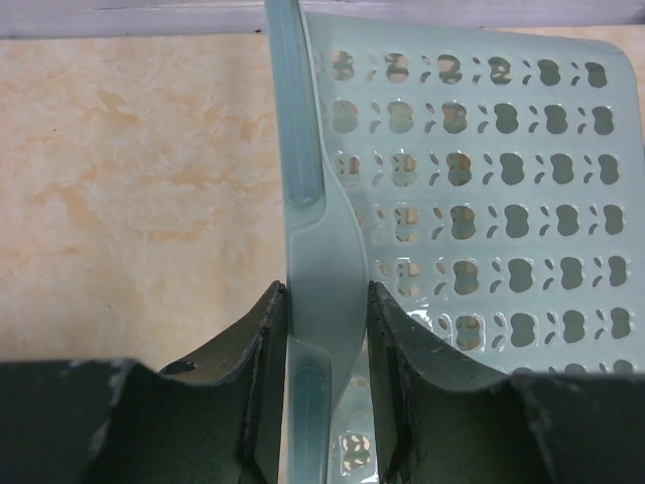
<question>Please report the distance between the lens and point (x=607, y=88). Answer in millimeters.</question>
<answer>199 mm</answer>
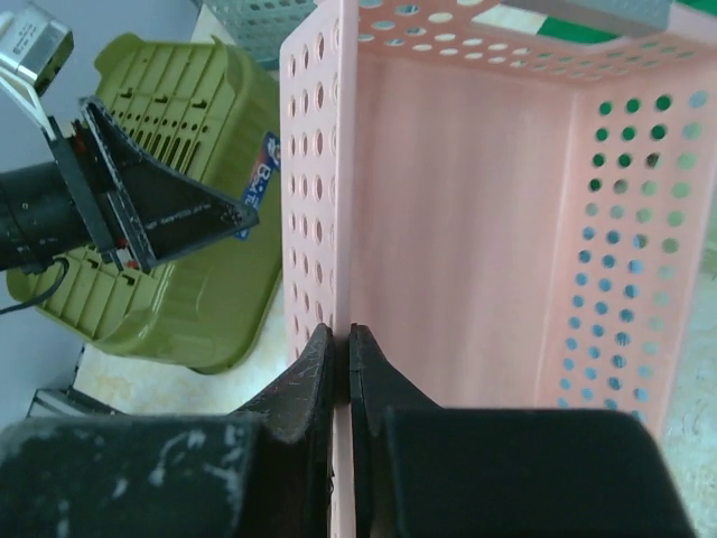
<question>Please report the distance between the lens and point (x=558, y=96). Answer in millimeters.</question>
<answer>264 mm</answer>
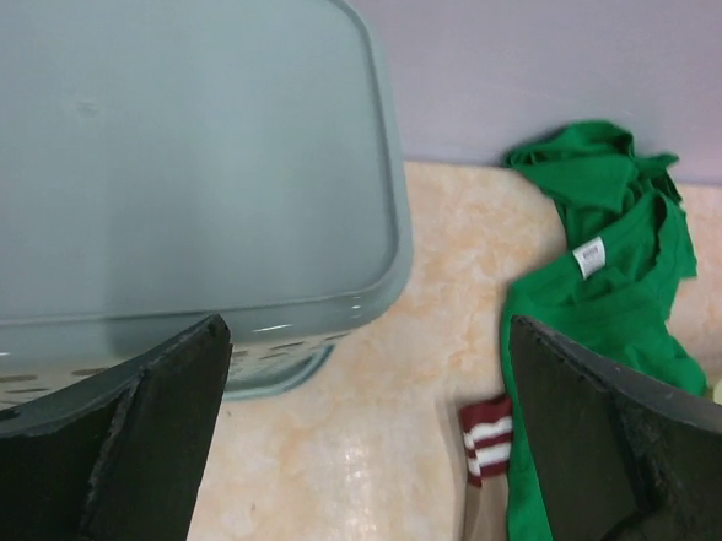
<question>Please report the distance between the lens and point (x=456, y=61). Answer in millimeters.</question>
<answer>315 mm</answer>
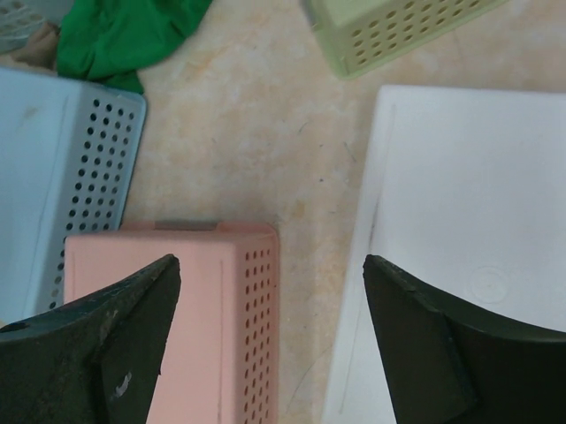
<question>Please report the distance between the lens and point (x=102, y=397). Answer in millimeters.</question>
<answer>81 mm</answer>
